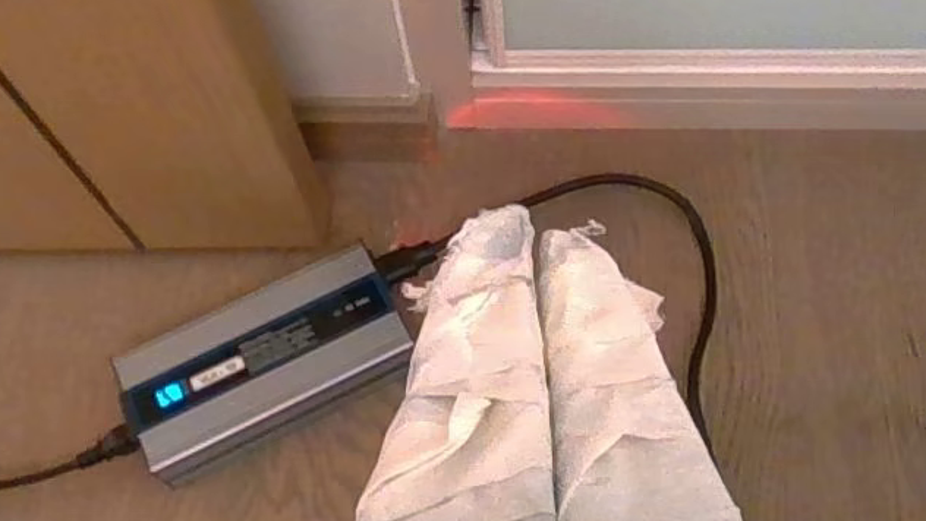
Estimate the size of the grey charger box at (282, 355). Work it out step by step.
Actual size ~ 22.4 cm
Edge pixels: (132, 428), (393, 303)
Size in the image = sqrt((393 - 132)**2 + (428 - 303)**2) = 289 px
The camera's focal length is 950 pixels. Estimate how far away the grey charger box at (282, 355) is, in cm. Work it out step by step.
Distance from the camera = focal length * actual size / size in the image = 950 * 22.4 / 289 = 73.6 cm
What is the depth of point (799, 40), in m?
0.786
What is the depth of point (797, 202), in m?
0.819
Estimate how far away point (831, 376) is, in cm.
75.2
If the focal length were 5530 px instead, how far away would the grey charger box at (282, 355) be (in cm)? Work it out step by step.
Distance from the camera = focal length * actual size / size in the image = 5530 * 22.4 / 289 = 428.6 cm
